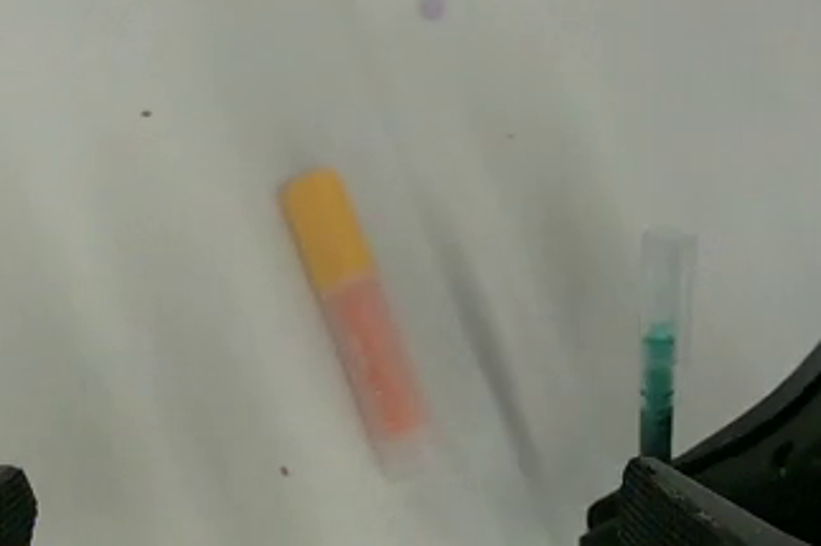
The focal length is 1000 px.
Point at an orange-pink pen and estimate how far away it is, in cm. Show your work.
Position in the image: (318, 209)
Edges: (304, 173), (413, 458)
Apparent size = √((413 − 304)² + (458 − 173)²) = 305 px
True size ≈ 11.2 cm
Distance from the camera = focal length × true size ÷ apparent size = 1000 × 11.2 ÷ 305 = 36.7 cm
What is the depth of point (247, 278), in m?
0.359
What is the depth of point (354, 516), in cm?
35.2
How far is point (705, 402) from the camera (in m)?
0.453
